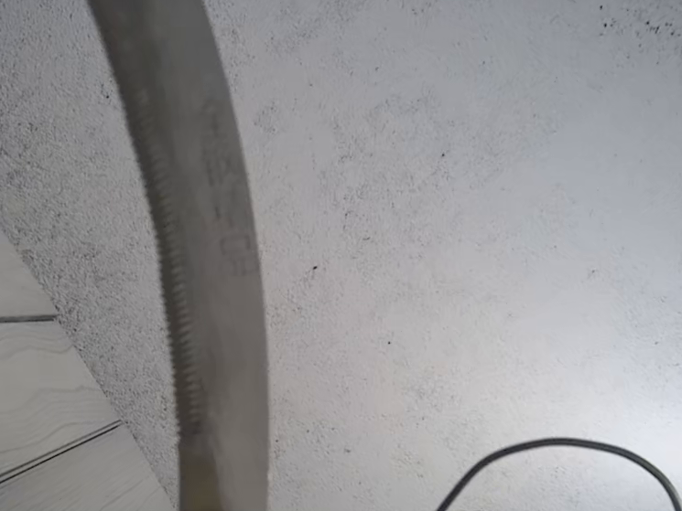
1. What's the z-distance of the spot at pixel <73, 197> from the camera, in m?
0.591 metres or so.
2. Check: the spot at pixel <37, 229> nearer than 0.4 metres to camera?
No
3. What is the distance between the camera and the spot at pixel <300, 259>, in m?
I'd say 0.653 metres.
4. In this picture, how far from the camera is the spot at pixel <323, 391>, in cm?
Around 65.2 centimetres.
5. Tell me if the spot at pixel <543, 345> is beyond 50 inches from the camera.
No
